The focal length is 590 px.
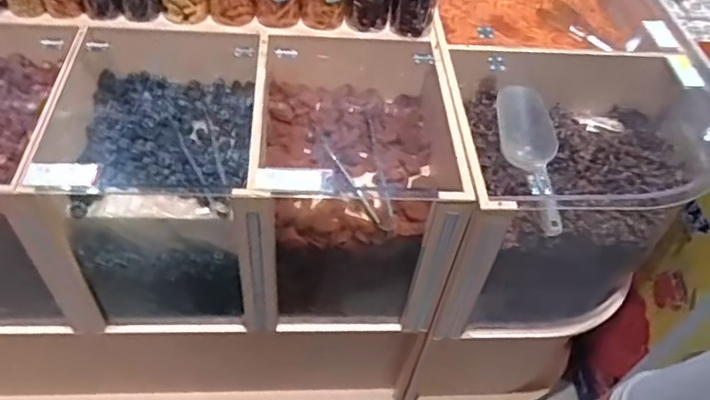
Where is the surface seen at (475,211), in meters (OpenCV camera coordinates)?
(0.181, 0.018, 0.890)

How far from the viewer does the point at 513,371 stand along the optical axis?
5.186 ft

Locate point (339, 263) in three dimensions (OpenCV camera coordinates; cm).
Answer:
(-2.7, 11.2, 104.1)

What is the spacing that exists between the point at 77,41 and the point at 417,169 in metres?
0.670

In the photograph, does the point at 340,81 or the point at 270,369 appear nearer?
the point at 340,81

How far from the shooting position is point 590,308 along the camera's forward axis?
125.4 cm

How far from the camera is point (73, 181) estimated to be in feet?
2.785

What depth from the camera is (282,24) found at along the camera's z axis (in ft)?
3.794

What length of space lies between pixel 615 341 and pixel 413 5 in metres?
1.022

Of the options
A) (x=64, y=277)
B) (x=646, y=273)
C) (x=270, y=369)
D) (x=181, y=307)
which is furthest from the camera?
(x=270, y=369)

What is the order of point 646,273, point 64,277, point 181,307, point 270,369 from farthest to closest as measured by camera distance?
point 270,369
point 646,273
point 181,307
point 64,277

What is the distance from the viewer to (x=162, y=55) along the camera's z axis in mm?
1190

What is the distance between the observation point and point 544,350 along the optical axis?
158.1 centimetres

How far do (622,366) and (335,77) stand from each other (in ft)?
3.446

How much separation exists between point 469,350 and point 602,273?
0.427 meters

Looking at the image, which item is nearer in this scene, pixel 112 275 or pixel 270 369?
pixel 112 275

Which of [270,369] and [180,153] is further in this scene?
[270,369]

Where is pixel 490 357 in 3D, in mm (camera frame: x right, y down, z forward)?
(354, 411, 1547)

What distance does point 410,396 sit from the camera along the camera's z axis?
1537mm

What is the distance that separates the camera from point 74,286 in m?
1.035

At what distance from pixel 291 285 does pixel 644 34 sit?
0.890 meters

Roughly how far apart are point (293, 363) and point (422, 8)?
904 millimetres

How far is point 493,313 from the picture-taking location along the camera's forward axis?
1217 mm
